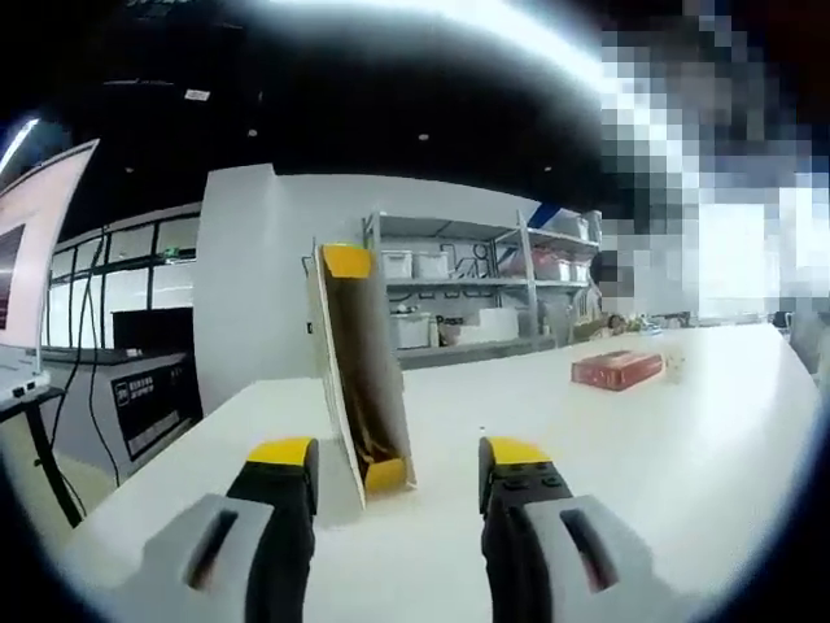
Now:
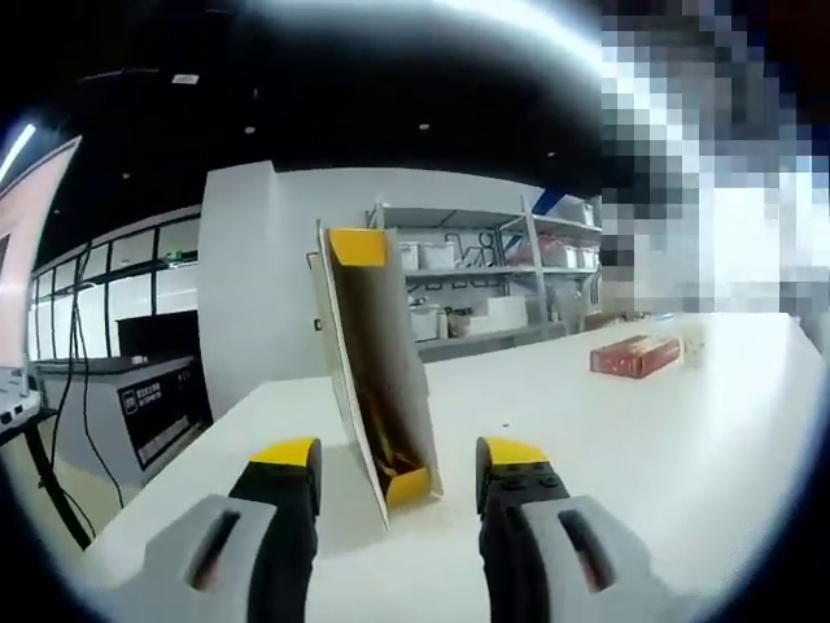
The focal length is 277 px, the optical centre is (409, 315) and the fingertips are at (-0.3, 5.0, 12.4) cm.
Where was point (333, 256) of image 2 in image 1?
[325, 268]
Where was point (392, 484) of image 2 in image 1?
[370, 470]
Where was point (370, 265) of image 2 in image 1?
[358, 277]
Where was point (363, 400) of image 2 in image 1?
[348, 397]
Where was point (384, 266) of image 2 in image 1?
[370, 279]
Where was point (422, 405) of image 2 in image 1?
[399, 399]
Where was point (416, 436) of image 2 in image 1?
[394, 429]
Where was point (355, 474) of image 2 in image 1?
[339, 463]
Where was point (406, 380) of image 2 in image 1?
[385, 380]
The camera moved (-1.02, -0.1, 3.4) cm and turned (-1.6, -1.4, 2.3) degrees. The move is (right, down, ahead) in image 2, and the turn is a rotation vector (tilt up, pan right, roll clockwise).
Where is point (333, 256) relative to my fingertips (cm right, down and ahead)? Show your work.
Same point in image 1: (325, 268)
Lens distortion: small
With the camera's turn undone = (325, 268) rotated by (1.6, 1.4, -2.3) degrees = (330, 264)
Parallax in y = 264 - 256 = 8 px, too small to triangulate
Estimated depth ≈ 19.0 cm
Right of the camera ≈ -5.5 cm
Down from the camera ≈ -4.3 cm
Offset = (right, down, depth) - fingertips = (-5.5, -4.3, 19.0) - (-0.3, 5.0, 12.4) = (-5.2, -9.3, 6.6) cm
Would closing now pinch that exact spot? no
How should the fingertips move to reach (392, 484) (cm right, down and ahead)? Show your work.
Same point in image 1: (370, 470)
Lens distortion: too large to triangulate
Estimated depth ≈ 20.3 cm
Right of the camera ≈ -1.5 cm
Down from the camera ≈ 14.3 cm
Offset = (right, down, depth) - fingertips = (-1.5, 14.3, 20.3) - (-0.3, 5.0, 12.4) = (-1.2, 9.3, 7.9) cm
Would closing now pinch that exact spot? no
